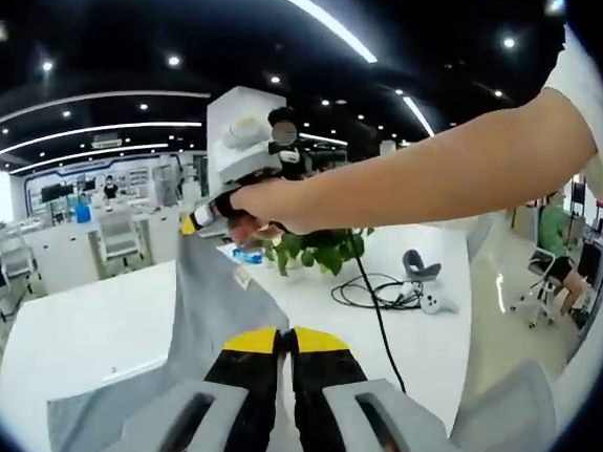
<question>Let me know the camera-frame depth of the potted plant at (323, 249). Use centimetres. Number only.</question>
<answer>72</answer>
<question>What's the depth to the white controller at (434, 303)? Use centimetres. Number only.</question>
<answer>55</answer>
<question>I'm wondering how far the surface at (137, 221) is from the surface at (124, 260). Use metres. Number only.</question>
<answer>0.54</answer>
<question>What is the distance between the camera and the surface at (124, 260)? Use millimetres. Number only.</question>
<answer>2046</answer>
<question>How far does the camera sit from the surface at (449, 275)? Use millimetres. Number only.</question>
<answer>775</answer>
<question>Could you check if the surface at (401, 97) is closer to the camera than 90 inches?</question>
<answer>No.</answer>
